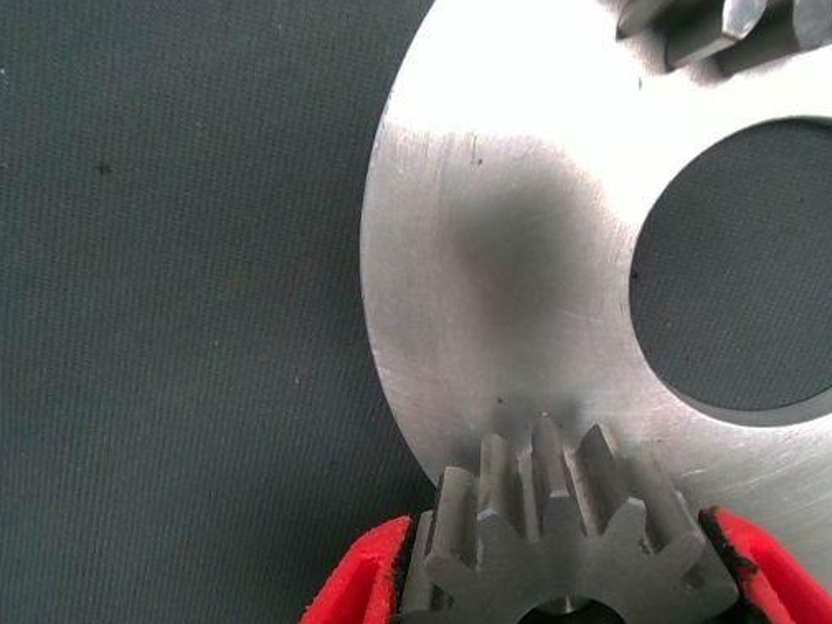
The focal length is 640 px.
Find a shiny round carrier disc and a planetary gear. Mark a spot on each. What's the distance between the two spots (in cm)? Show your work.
Shiny round carrier disc: pixel (497, 269), depth ~ 9.9 cm
Planetary gear: pixel (563, 591), depth ~ 7.3 cm
Gap across the image ~ 4.2 cm
Depth gap = 9.9 - 7.3 = 2.6 cm
Straight-line distance = sqrt(gap across the image**2 + depth gap**2) = sqrt(4.2**2 + 2.6**2) = 4.9 cm
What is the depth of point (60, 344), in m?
0.111
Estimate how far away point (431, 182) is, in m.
0.095
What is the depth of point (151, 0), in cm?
9.3
